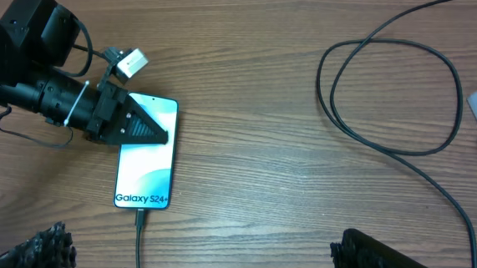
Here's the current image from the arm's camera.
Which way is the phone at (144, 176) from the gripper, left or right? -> left
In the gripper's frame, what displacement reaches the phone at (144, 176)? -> left by 9.3 cm, down by 12.9 cm, forward by 25.2 cm
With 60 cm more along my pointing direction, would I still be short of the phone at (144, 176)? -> no
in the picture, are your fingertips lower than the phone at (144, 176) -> yes
